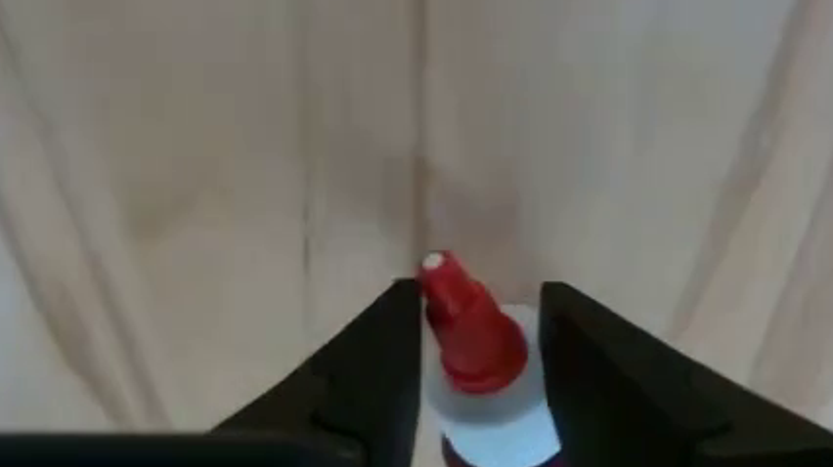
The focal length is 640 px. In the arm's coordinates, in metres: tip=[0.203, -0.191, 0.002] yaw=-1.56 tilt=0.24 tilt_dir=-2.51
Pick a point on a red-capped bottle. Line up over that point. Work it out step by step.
Red-capped bottle: at (482, 382)
Going straight down, the gripper lands at: (485, 307)
Error right in the picture ≈ -0.002 m
Error up in the picture ≈ -0.007 m
Picture right, in the arm's axes = (cos(yaw), sin(yaw)) = (cos(-1.56), sin(-1.56)) = (0.011, -1.000)
Picture up, in the arm's axes = (-sin(yaw), cos(yaw)) = (1.000, 0.011)
Move = error right × picture right + error up × picture up = -0.002 × (0.011, -1.000) + (-0.007) × (1.000, 0.011) = (-0.007, 0.002) m
Goal = tip + move = (0.203, -0.191) + (-0.007, 0.002) = (0.196, -0.189) m
Distance to move = √((-0.007)² + 0.002²) = 0.007 m
Lined up to begin with (within 0.02 m)? 0.007 < 0.02, so yes
